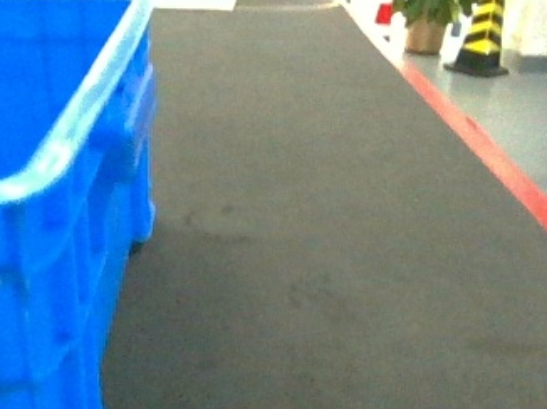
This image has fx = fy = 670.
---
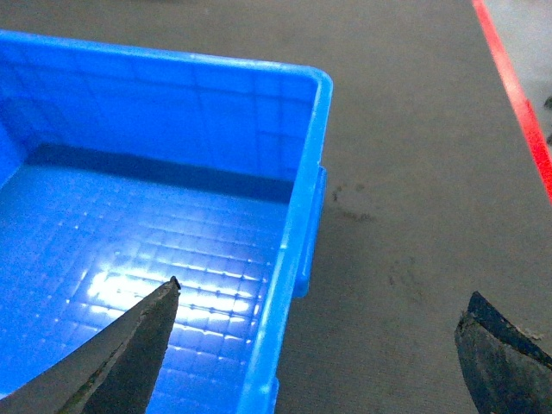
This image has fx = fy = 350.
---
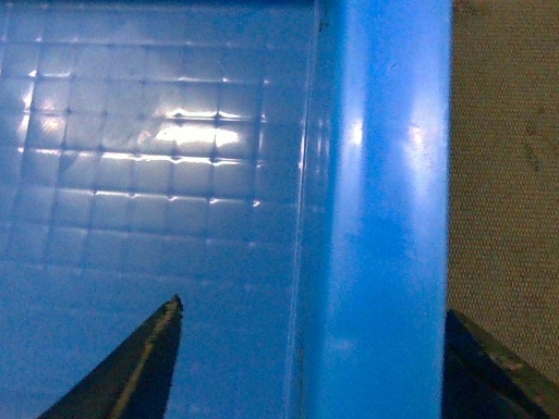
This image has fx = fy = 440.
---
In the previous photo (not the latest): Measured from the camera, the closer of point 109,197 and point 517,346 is point 517,346.
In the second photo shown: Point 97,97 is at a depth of 41.5 centimeters.
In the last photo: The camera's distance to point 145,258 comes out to 21.9 centimeters.
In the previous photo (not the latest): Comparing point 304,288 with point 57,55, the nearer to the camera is point 304,288.
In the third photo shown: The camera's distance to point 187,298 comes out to 21.6 centimeters.
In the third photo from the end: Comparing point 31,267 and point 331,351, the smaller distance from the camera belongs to point 31,267.
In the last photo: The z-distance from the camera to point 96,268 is 21.9 centimeters.
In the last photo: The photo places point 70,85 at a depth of 22.6 centimeters.
